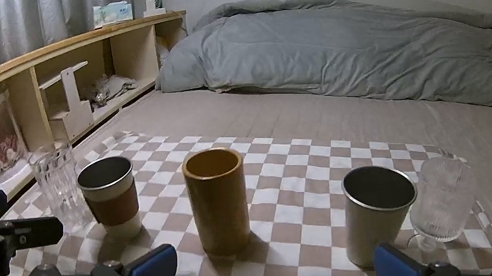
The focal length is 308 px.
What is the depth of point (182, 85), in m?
1.157
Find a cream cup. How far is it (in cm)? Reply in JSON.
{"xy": [376, 214], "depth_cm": 29.5}
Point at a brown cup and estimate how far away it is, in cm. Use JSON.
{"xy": [217, 202], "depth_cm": 33.7}
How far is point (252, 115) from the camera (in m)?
0.974
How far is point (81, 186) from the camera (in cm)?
33.5
